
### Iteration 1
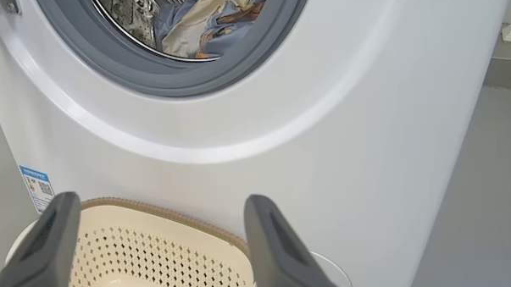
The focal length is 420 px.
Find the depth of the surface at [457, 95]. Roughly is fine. It's 35 centimeters away.
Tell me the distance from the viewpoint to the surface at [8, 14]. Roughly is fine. The surface at [8, 14] sits about 46 centimeters away.
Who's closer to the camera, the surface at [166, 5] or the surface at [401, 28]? Should be the surface at [401, 28].

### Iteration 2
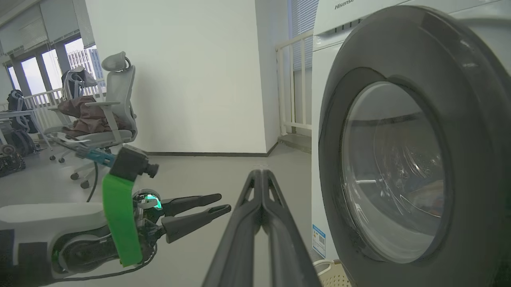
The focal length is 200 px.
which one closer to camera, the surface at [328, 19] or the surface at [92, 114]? the surface at [328, 19]
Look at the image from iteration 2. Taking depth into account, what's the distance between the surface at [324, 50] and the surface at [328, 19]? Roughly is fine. Close to 7 centimeters.
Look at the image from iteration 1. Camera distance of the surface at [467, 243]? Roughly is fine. Maybe 70 centimeters.
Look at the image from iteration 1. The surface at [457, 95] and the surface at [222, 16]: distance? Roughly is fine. 30 centimeters
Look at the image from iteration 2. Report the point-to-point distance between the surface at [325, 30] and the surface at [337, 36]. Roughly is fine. They're about 5 centimeters apart.
